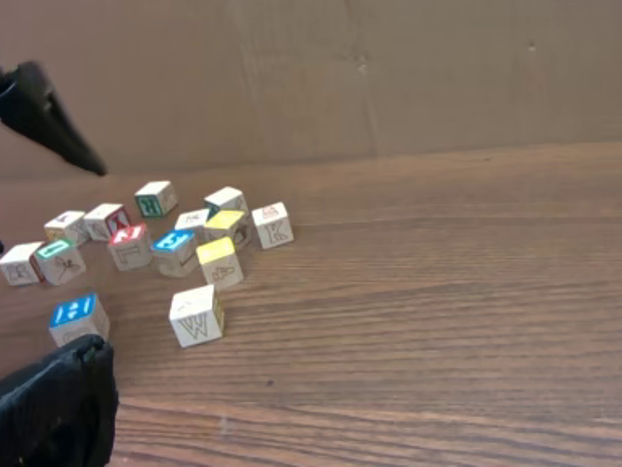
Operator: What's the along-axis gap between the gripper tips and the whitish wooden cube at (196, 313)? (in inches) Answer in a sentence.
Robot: Ignoring sideways offset, the whitish wooden cube at (196, 313) is ahead of the fingertips along the gripper's axis by 9.1 inches.
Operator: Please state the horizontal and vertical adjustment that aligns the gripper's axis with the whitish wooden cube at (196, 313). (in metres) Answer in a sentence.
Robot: The sideways and vertical offset from the gripper's axis to the whitish wooden cube at (196, 313) is 0.141 metres left and 0.179 metres down.
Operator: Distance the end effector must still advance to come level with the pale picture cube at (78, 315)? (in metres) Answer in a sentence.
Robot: For the fingertips to be even with the pale picture cube at (78, 315), the arm must advance 0.241 metres.
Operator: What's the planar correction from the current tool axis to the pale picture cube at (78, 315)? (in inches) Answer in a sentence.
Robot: To line the gripper up with the pale picture cube at (78, 315) in its own frame, it should move 9.3 inches left and 7.5 inches down.
